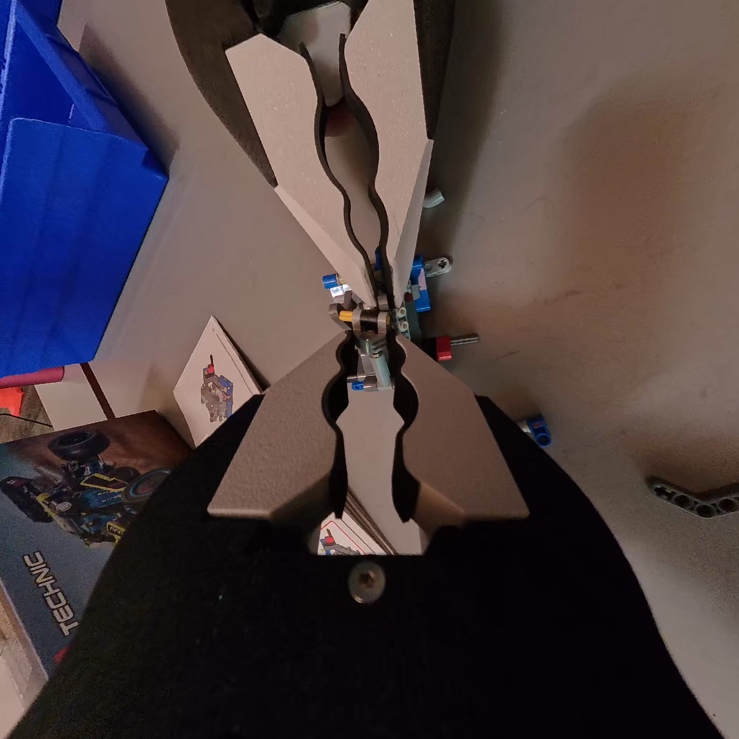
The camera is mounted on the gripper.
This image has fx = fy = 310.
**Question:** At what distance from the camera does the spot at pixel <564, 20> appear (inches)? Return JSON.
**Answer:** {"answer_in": 5.7}

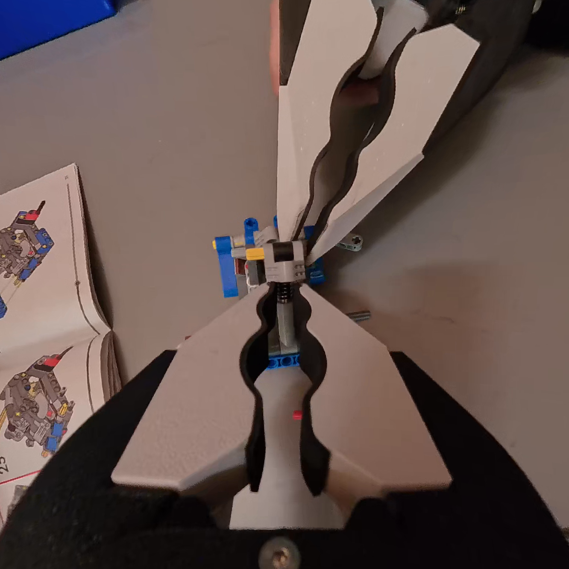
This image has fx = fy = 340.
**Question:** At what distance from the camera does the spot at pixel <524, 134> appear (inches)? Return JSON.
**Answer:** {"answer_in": 8.6}

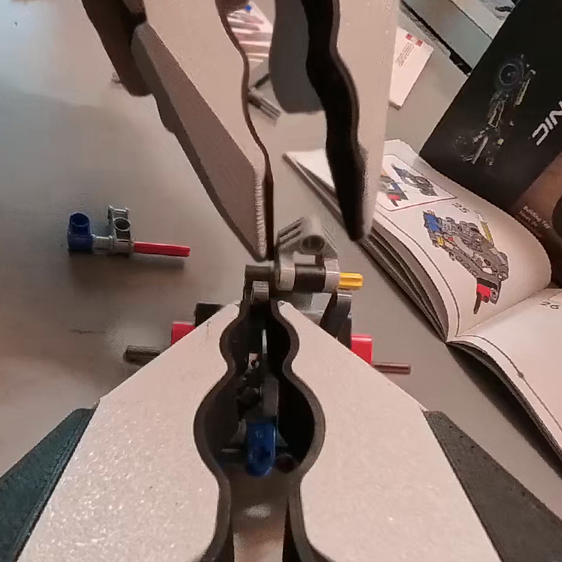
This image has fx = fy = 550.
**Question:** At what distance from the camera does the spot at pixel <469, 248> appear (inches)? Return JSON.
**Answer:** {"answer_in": 11.5}

